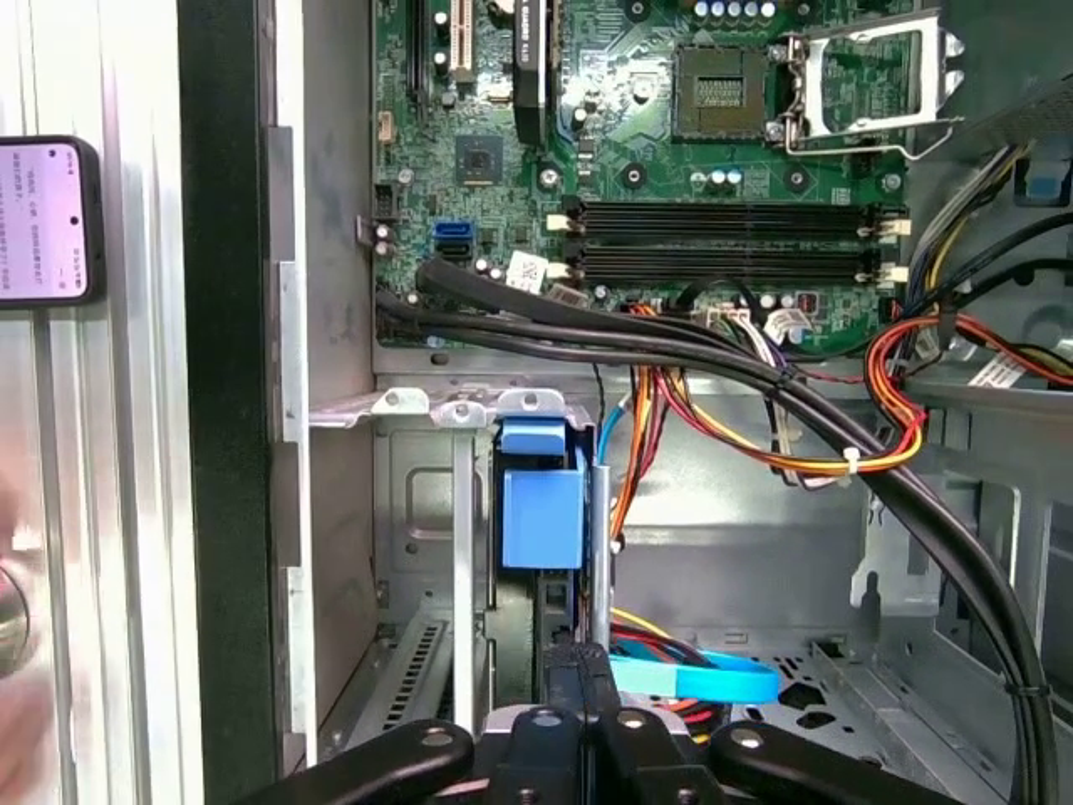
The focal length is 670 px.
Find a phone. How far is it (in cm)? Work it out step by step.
Pixel: (52, 218)
Edge pixels: (53, 136), (53, 306)
Apparent span = 306 - 136 = 170 px
Physical span ≈ 8.0 cm
Depth = focal length * physical span / apparent span = 670 * 8.0 / 170 = 31.5 cm
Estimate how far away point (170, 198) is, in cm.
32.4
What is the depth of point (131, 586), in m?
0.343
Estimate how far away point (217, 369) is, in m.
0.157
